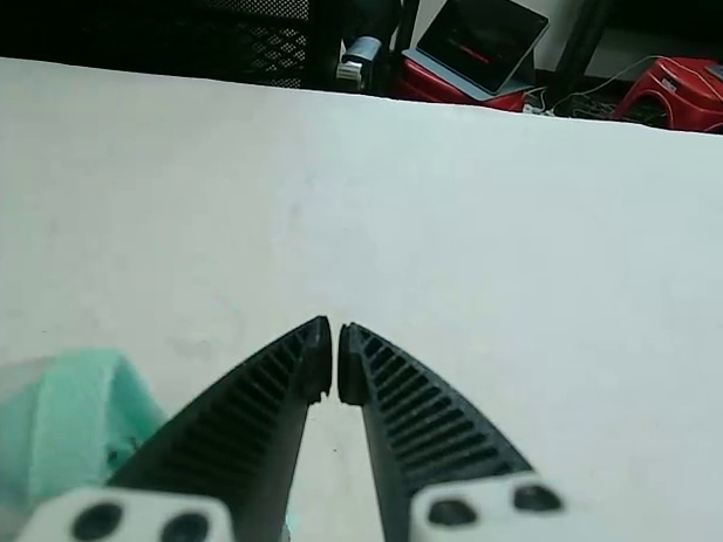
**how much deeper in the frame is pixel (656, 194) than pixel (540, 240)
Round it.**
approximately 7 centimeters

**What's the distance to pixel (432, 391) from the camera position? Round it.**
approximately 11 centimeters

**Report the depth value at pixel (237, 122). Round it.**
approximately 40 centimeters

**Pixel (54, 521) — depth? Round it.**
approximately 7 centimeters

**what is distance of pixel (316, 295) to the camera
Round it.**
approximately 29 centimeters

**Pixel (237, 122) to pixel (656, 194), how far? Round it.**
approximately 34 centimeters

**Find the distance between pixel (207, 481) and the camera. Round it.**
approximately 9 centimeters

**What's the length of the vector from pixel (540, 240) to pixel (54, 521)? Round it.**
approximately 34 centimeters

